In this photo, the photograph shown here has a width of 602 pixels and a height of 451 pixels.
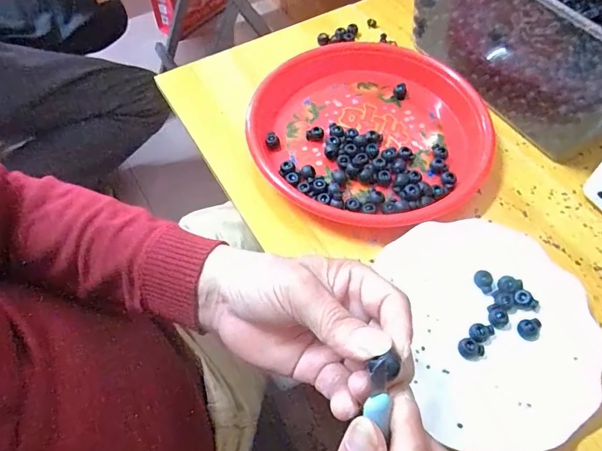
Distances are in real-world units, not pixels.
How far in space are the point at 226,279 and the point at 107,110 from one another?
677mm

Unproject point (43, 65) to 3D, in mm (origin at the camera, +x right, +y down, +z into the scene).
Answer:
(-450, -280, 718)

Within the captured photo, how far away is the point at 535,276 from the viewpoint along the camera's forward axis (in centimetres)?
35.5

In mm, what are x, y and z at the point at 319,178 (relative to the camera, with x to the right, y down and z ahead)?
(19, -48, 416)

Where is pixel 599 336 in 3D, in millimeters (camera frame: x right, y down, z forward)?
(235, 88, 324)

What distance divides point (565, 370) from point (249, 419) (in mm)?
274

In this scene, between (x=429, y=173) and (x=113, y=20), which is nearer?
(x=429, y=173)

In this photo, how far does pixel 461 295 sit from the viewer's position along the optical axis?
0.361 meters

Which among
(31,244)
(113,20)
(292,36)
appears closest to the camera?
(31,244)

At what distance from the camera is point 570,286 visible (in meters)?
0.346

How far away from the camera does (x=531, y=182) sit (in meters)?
0.431

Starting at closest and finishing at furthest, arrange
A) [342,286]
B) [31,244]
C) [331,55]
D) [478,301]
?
[342,286] < [31,244] < [478,301] < [331,55]

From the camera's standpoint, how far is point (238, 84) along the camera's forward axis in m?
0.524

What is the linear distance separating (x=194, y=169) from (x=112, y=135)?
0.249 metres

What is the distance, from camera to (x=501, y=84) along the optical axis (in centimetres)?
45.6

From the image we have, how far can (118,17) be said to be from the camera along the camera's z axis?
3.122 ft

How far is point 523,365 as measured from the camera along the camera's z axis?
327mm

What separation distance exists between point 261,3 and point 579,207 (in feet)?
4.488

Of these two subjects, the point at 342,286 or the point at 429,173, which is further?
the point at 429,173

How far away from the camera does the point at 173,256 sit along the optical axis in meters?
0.290

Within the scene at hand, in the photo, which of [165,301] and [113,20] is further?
[113,20]

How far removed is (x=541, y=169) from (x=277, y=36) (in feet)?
1.208

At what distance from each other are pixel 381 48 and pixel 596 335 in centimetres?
37.3
